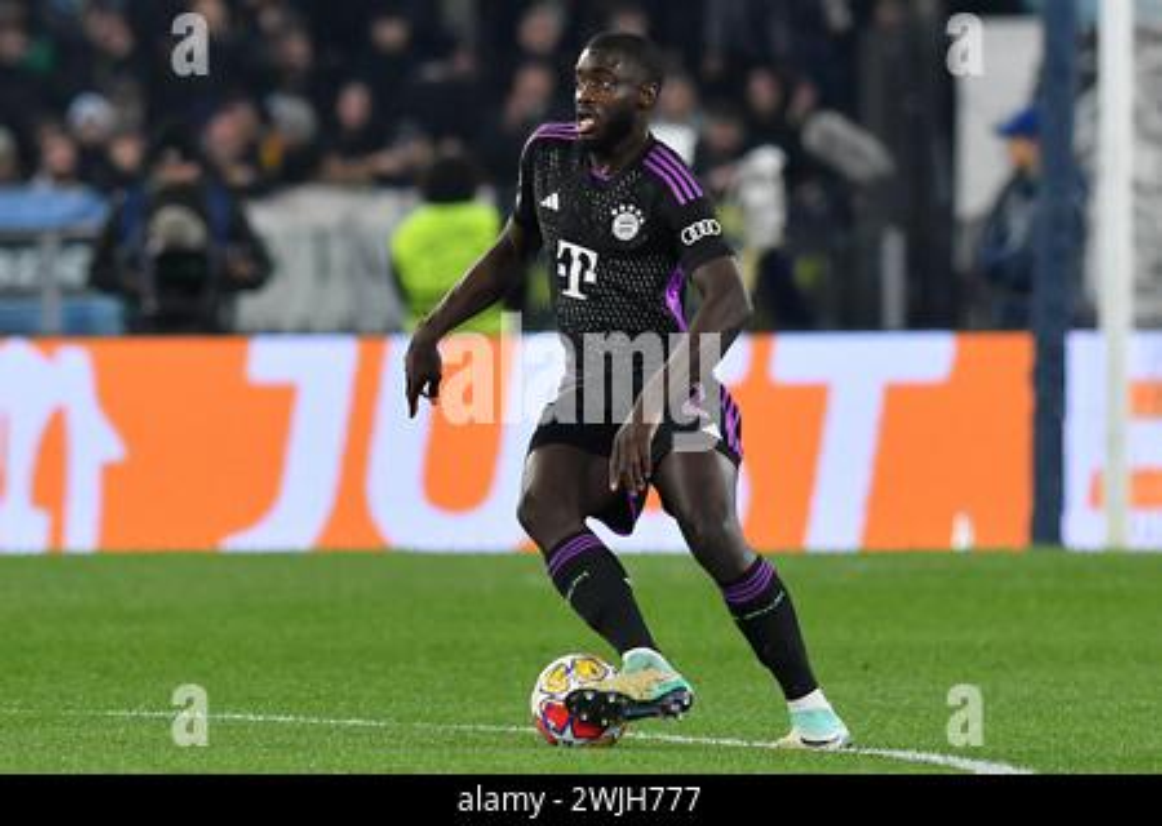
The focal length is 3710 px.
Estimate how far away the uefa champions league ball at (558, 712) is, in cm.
1014.1
